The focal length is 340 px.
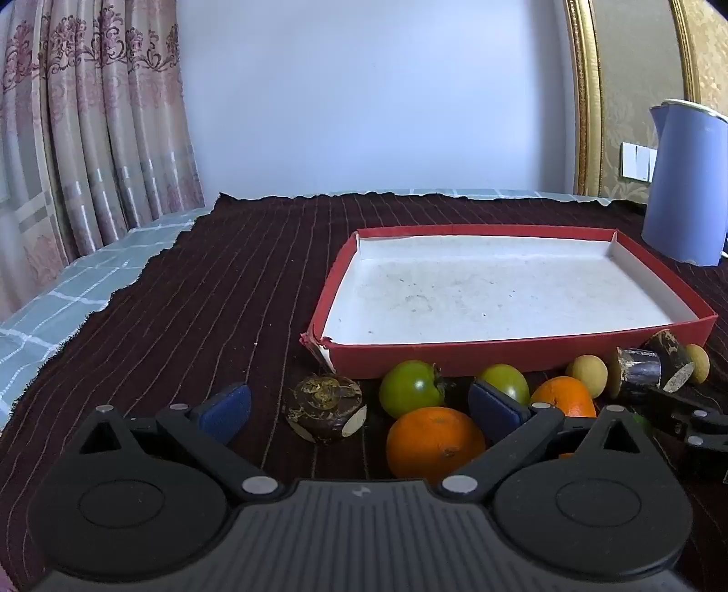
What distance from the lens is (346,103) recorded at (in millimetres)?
853

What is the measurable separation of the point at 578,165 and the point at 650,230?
0.39 m

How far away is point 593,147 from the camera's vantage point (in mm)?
621

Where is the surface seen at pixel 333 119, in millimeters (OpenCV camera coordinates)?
(-80, -530, 888)

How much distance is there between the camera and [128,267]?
46.0 centimetres

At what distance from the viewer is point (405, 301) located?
289mm

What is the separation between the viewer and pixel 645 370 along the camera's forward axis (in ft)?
0.48

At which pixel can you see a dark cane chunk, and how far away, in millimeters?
(326, 403), 169 millimeters

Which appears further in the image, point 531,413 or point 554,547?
point 531,413

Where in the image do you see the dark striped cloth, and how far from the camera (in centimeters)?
(219, 292), 33.6 centimeters

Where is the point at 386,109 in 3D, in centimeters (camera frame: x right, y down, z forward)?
(6.9, -53.5, 83.6)

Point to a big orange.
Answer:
(435, 442)

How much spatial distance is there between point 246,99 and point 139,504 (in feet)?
3.77

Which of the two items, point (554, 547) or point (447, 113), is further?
point (447, 113)

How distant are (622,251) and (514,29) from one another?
0.74 metres

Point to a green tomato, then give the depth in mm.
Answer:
(412, 387), 168 mm

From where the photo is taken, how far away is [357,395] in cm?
17.6

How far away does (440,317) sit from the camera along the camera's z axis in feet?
0.86

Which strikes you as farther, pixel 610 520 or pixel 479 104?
pixel 479 104

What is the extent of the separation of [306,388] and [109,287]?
400mm

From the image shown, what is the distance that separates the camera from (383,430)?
0.564ft

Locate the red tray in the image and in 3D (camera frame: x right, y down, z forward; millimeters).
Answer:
[501,353], at (82, 30, 186)
